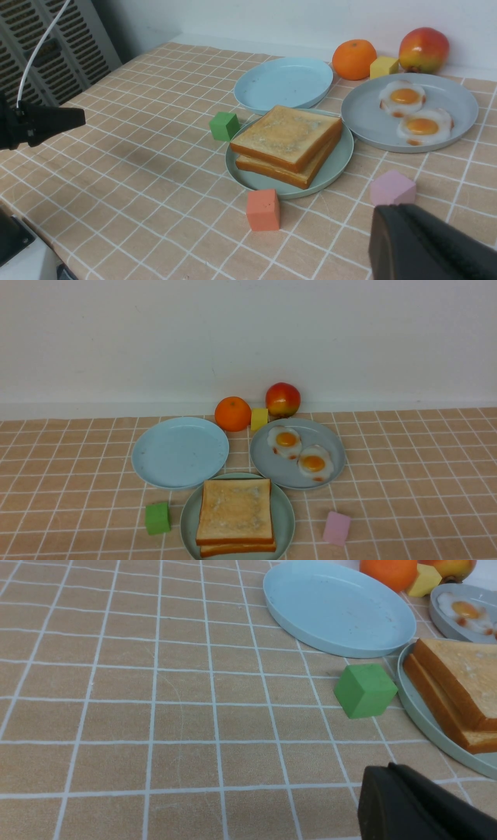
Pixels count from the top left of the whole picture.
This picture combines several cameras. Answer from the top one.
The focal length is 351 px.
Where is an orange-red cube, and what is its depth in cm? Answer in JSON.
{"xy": [263, 209], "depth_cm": 41.0}
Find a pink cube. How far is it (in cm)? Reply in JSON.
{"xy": [392, 188], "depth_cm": 39.4}
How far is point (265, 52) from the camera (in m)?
0.815
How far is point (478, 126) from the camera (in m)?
0.488
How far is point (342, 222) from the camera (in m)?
0.415
